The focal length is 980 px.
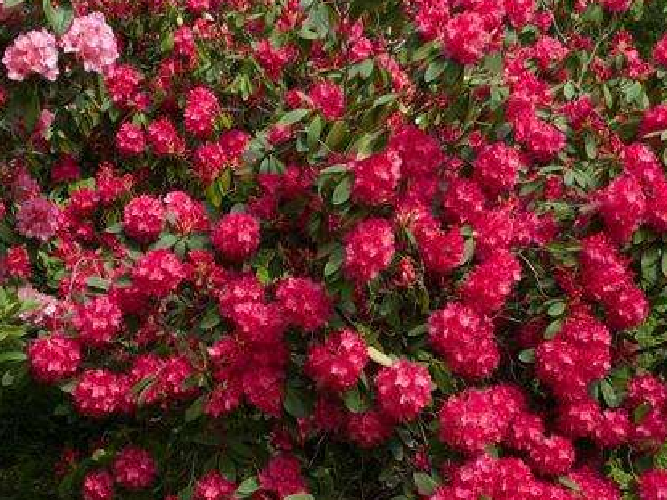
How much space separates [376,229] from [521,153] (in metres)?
0.71

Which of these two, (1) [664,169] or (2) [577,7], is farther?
(2) [577,7]

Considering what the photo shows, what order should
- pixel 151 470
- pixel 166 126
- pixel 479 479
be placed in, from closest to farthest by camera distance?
pixel 479 479
pixel 151 470
pixel 166 126

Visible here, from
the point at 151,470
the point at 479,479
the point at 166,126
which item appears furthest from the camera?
the point at 166,126

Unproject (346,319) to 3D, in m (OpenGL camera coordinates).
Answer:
(0.03, -0.18, -2.63)

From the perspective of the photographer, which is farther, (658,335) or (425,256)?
(658,335)

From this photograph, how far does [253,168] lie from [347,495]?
39.3 inches

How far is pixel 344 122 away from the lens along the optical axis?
2542 millimetres

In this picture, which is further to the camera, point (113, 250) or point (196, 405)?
point (113, 250)

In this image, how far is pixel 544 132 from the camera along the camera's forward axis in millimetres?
2887

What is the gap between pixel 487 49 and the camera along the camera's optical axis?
2703 mm

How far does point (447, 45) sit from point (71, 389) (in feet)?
4.67

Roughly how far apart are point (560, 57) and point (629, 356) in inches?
47.5

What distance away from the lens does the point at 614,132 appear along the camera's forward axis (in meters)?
3.10

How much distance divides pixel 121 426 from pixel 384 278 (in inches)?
53.2

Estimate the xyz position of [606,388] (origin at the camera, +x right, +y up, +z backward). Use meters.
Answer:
(0.76, -0.38, -2.77)

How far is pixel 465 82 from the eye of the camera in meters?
2.66

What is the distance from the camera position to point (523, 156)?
9.63ft

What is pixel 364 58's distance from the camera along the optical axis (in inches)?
109

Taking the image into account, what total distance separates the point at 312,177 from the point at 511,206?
22.2 inches

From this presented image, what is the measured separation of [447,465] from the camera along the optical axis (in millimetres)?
2591

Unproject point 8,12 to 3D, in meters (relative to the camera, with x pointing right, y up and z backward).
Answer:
(-0.88, 0.64, -2.62)

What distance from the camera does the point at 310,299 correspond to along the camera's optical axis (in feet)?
8.28
